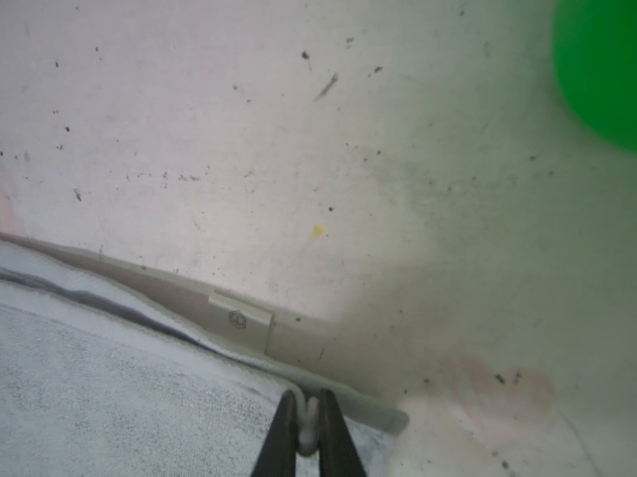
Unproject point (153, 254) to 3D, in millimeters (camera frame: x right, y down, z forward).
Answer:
(-79, 7, 124)

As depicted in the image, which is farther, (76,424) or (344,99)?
(76,424)

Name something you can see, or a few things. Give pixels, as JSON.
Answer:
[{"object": "green basket", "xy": [626, 82]}]

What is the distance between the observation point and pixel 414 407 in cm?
10.3

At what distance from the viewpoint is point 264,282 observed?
11.3 cm

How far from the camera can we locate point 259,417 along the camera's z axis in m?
0.122

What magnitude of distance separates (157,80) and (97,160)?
0.048 meters

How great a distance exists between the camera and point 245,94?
0.110 meters

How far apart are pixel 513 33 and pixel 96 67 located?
0.168 meters

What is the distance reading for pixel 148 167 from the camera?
121 mm

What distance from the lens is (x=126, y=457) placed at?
136 mm

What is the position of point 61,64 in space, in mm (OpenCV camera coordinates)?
(-124, -79, 128)

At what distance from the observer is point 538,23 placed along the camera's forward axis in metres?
0.088

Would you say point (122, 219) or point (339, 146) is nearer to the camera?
point (339, 146)

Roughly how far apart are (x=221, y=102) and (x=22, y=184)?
0.413 feet

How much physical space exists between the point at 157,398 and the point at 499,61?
0.197 m

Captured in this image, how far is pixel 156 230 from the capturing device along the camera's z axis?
0.123 meters

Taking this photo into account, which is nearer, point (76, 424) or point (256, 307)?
point (256, 307)
